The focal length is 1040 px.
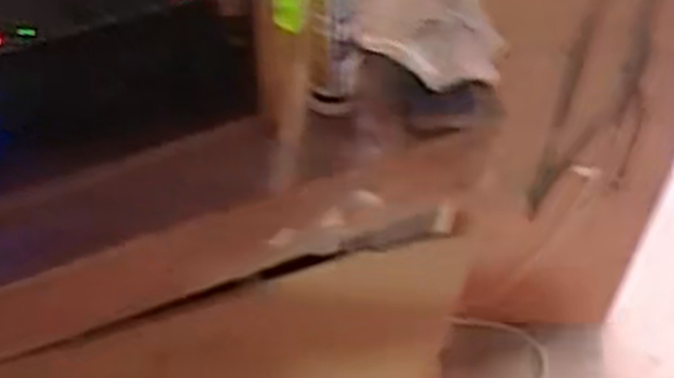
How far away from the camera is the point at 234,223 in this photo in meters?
0.923

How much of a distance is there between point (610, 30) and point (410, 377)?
53.0 centimetres

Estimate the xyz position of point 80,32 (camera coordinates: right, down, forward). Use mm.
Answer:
(-196, -120, 820)

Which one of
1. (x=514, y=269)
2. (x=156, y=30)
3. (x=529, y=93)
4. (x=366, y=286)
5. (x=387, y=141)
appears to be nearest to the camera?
(x=156, y=30)

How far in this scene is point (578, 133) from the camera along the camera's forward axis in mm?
1331

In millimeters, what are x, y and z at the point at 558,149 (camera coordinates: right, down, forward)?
(290, -51, 1351)

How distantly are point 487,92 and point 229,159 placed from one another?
267 millimetres

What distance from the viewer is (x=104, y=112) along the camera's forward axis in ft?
2.911

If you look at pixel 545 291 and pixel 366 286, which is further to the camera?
pixel 545 291

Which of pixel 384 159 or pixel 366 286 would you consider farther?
pixel 366 286

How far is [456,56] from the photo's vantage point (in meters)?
1.001

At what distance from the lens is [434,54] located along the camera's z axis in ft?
3.245

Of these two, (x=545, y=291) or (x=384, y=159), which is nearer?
(x=384, y=159)

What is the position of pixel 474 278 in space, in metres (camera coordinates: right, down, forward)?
(0.227, 0.148, 1.704)

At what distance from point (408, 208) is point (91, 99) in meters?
0.355

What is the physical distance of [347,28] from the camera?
894 mm

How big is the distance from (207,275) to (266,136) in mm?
139

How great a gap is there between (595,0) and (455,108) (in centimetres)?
31.7

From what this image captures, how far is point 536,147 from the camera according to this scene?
1342mm

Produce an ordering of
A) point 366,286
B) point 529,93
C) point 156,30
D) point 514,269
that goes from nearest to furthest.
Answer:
point 156,30 < point 366,286 < point 529,93 < point 514,269

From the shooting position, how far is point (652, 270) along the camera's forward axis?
6.254ft

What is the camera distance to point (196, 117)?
931 mm

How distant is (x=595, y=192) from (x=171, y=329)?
617 millimetres
